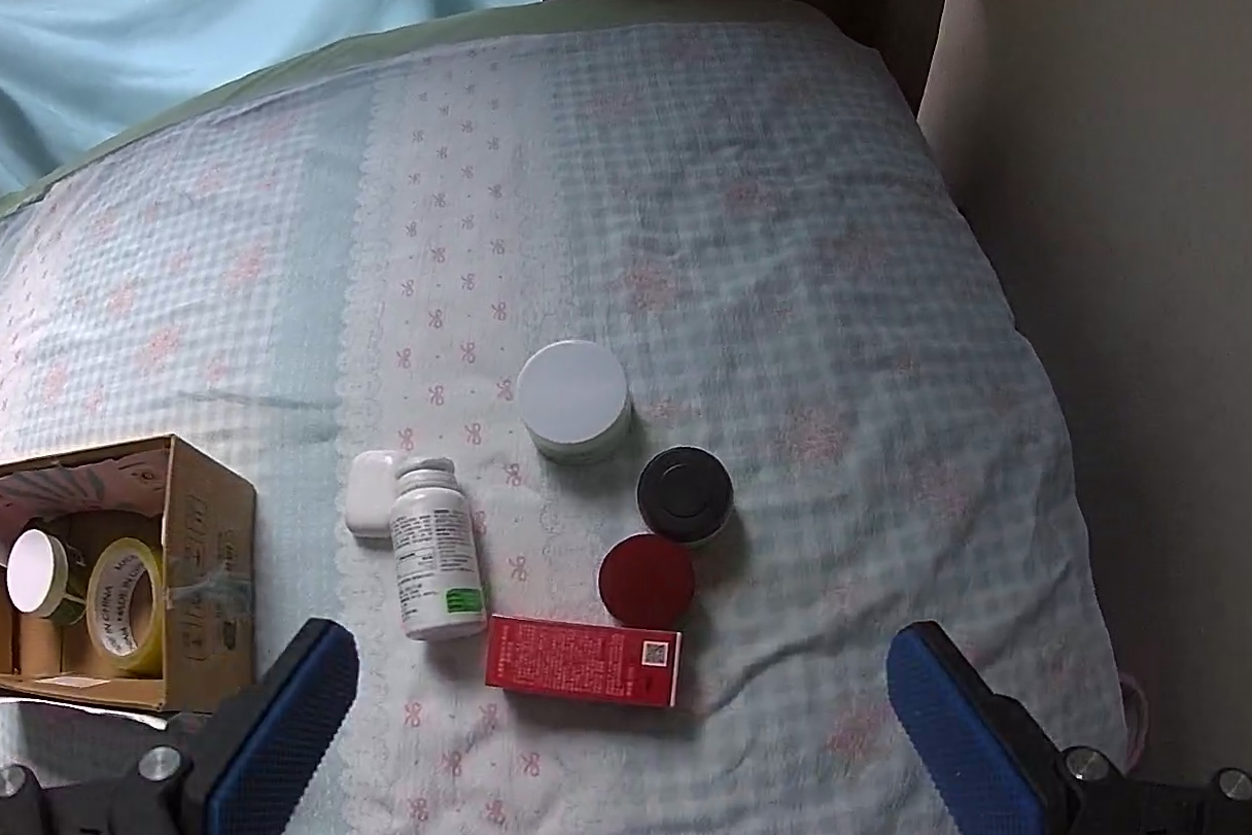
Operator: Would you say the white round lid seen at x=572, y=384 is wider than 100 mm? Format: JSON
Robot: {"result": false}
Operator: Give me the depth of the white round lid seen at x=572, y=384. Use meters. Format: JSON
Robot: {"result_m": 0.358}
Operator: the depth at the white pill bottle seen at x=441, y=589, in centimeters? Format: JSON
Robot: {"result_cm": 31.6}
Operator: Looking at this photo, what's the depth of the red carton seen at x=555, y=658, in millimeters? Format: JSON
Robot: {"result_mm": 305}
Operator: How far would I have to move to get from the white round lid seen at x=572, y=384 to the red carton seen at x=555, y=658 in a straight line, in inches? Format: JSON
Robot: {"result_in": 5.9}
